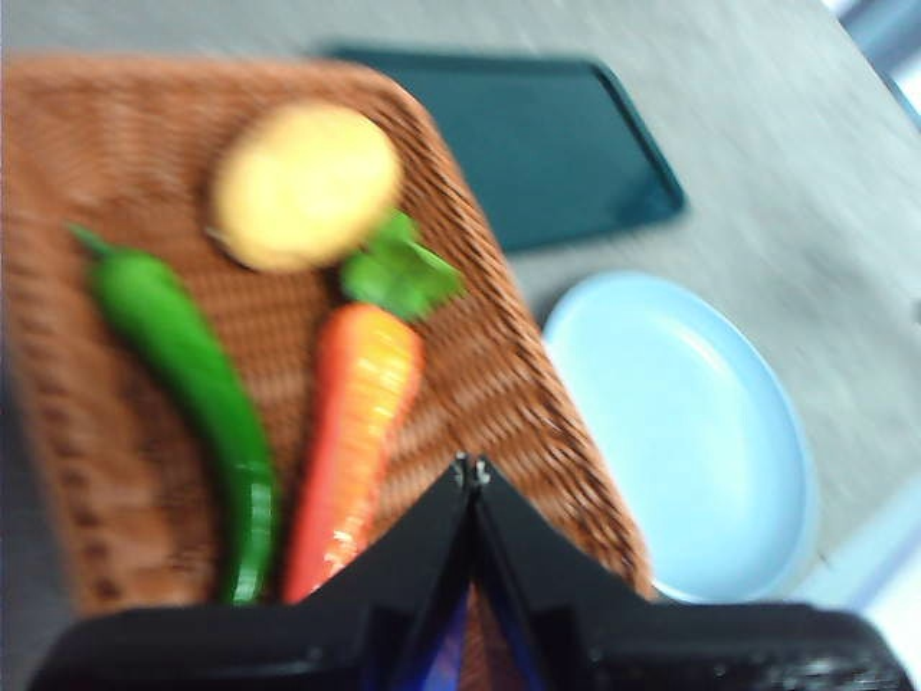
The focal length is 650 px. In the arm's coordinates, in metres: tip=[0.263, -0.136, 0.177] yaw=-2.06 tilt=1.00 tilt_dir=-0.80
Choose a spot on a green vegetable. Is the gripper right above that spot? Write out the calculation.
Green vegetable: at (395, 274)
Where the gripper would land: (295, 619)
Gap right in the picture ≈ 0.011 m
Gap up in the picture ≈ 0.134 m
Picture right, in the arm's axes = (cos(yaw), sin(yaw)) = (cos(-2.06), sin(-2.06)) = (-0.470, -0.883)
Picture up, in the arm's axes = (-sin(yaw), cos(yaw)) = (0.883, -0.470)
Move = gap right × picture right + gap up × picture up = 0.011 × (-0.470, -0.883) + 0.134 × (0.883, -0.470) = (0.113, -0.073) m
Target = tip + move = (0.263, -0.136) + (0.113, -0.073) = (0.376, -0.209) m
Length of the move = √(0.113² + (-0.073)²) = 0.135 m
Lined up (within 0.02 m)? 0.135 ≥ 0.02, so no
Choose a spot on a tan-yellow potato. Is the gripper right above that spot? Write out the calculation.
Tan-yellow potato: at (308, 180)
Where the gripper would land: (295, 619)
Gap right in the picture ≈ -0.033 m
Gap up in the picture ≈ 0.158 m
Picture right, in the arm's axes = (cos(yaw), sin(yaw)) = (cos(-2.06), sin(-2.06)) = (-0.470, -0.883)
Picture up, in the arm's axes = (-sin(yaw), cos(yaw)) = (0.883, -0.470)
Move = gap right × picture right + gap up × picture up = -0.033 × (-0.470, -0.883) + 0.158 × (0.883, -0.470) = (0.155, -0.045) m
Target = tip + move = (0.263, -0.136) + (0.155, -0.045) = (0.418, -0.181) m
Length of the move = √(0.155² + (-0.045)²) = 0.161 m
Lined up (within 0.02 m)? 0.161 ≥ 0.02, so no
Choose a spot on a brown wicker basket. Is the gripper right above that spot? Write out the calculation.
Brown wicker basket: at (112, 140)
Where the gripper would land: (295, 619)
Gap right in the picture ≈ -0.111 m
Gap up in the picture ≈ 0.177 m
Picture right, in the arm's axes = (cos(yaw), sin(yaw)) = (cos(-2.06), sin(-2.06)) = (-0.470, -0.883)
Picture up, in the arm's axes = (-sin(yaw), cos(yaw)) = (0.883, -0.470)
Move = gap right × picture right + gap up × picture up = -0.111 × (-0.470, -0.883) + 0.177 × (0.883, -0.470) = (0.208, 0.015) m
Target = tip + move = (0.263, -0.136) + (0.208, 0.015) = (0.471, -0.121) m
Length of the move = √(0.208² + 0.015²) = 0.209 m
Lined up (within 0.02 m)? 0.209 ≥ 0.02, so no
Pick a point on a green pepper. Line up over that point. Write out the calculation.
Green pepper: at (146, 303)
Where the gripper would land: (295, 619)
Gap right in the picture ≈ -0.080 m
Gap up in the picture ≈ 0.100 m
Picture right, in the arm's axes = (cos(yaw), sin(yaw)) = (cos(-2.06), sin(-2.06)) = (-0.470, -0.883)
Picture up, in the arm's axes = (-sin(yaw), cos(yaw)) = (0.883, -0.470)
Move = gap right × picture right + gap up × picture up = -0.080 × (-0.470, -0.883) + 0.100 × (0.883, -0.470) = (0.126, 0.024) m
Target = tip + move = (0.263, -0.136) + (0.126, 0.024) = (0.389, -0.112) m
Length of the move = √(0.126² + 0.024²) = 0.128 m
Already lined up (within 0.02 m)? 0.128 ≥ 0.02, so no
